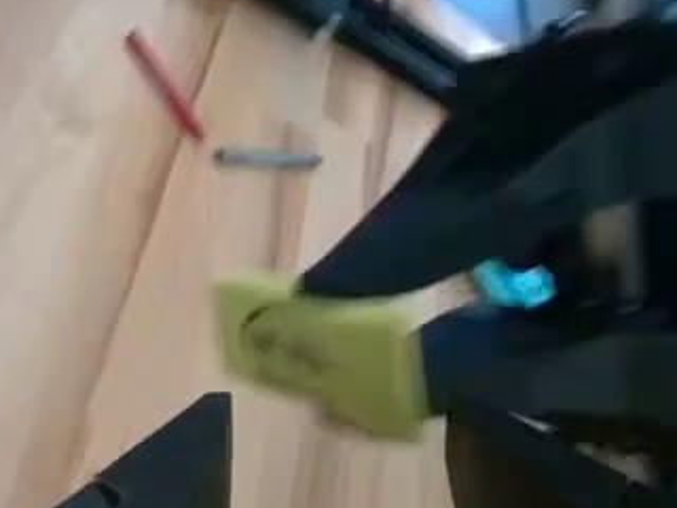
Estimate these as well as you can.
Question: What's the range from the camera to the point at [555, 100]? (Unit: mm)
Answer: 142

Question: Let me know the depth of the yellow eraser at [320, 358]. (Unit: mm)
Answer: 112

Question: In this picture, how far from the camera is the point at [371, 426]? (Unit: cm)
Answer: 11

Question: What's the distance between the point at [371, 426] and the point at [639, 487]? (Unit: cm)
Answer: 4

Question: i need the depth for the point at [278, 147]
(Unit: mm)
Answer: 484

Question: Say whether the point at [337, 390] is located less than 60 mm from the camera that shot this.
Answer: no

